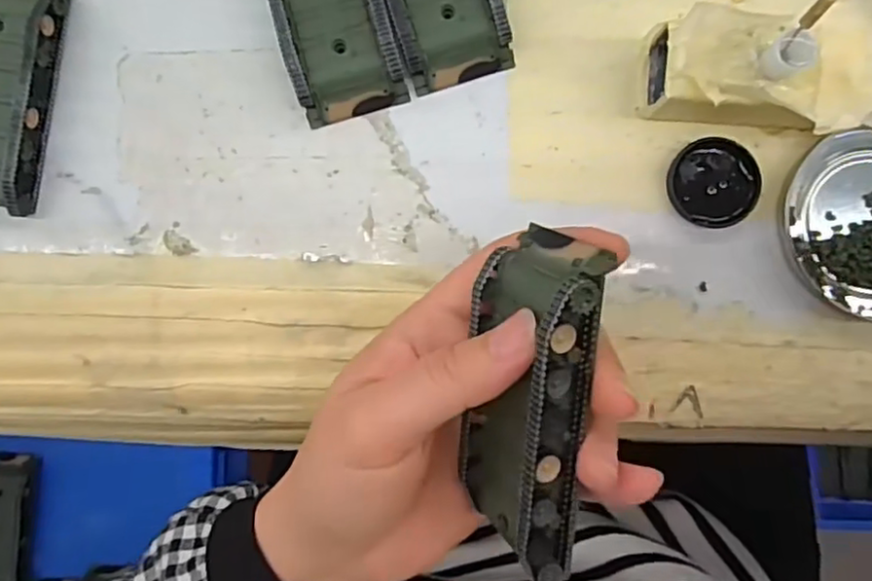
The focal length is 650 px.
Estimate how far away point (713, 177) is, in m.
0.261
